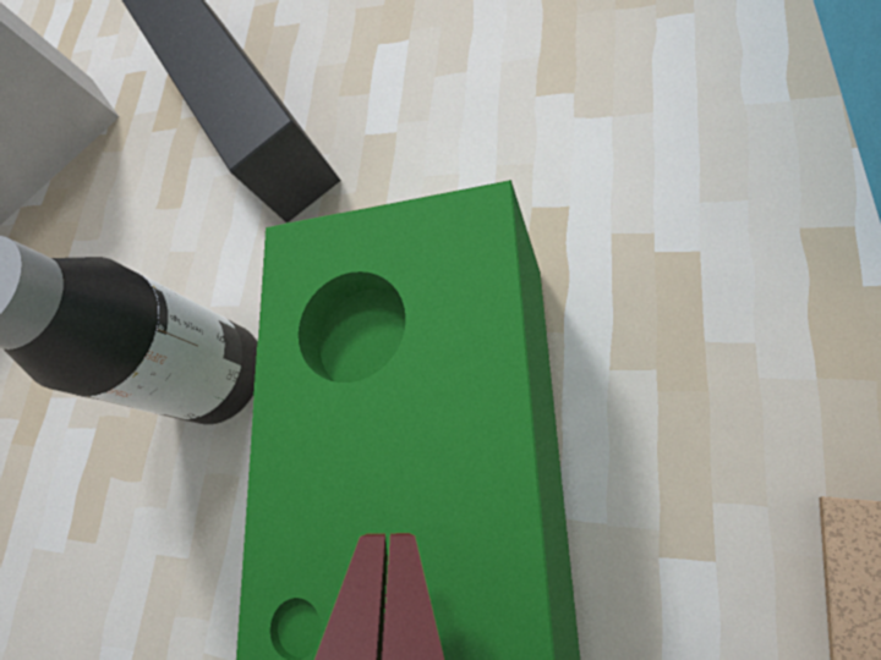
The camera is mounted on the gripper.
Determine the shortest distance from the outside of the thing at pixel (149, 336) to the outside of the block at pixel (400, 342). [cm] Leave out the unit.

4.2

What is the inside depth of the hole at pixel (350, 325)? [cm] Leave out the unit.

1.4

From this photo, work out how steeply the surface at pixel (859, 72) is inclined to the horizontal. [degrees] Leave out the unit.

90

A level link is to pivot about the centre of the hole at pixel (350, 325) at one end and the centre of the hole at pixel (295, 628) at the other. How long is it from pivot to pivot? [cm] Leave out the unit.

7.9

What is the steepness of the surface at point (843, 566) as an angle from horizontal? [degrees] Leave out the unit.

8

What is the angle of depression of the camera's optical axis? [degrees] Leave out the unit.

66

